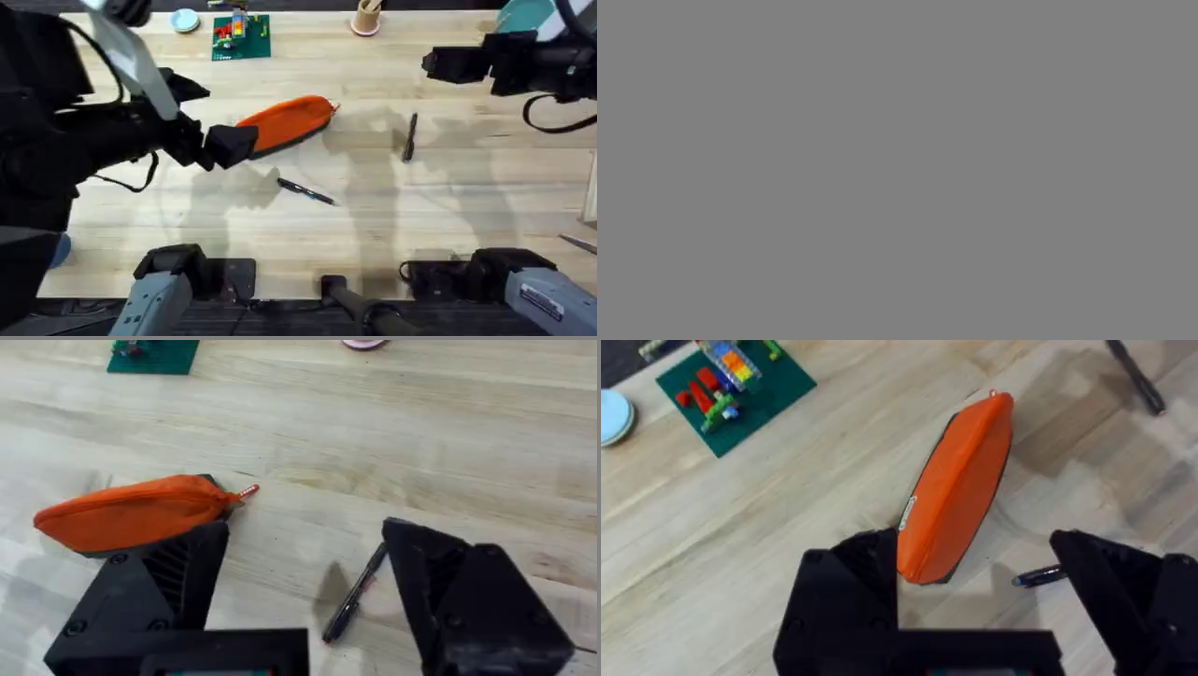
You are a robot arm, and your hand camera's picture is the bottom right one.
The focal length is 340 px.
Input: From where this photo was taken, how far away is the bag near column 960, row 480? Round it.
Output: Roughly 0.31 metres from the viewpoint.
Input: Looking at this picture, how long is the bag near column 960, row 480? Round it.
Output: Somewhere around 0.21 metres.
